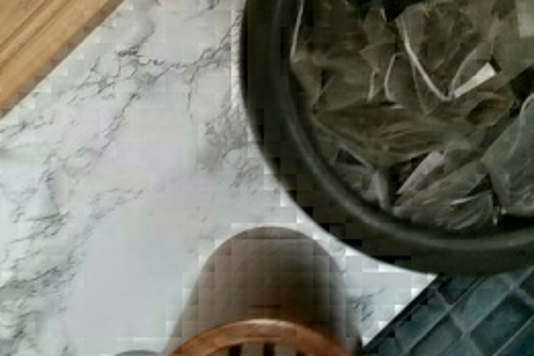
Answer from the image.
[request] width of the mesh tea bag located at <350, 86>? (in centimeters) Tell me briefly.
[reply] About 1.8 centimetres.
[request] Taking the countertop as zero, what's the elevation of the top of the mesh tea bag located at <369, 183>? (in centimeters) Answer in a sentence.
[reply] It reaches 13.5 centimetres.
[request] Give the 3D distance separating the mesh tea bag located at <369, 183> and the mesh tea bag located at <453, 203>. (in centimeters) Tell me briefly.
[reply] ~2.9 centimetres
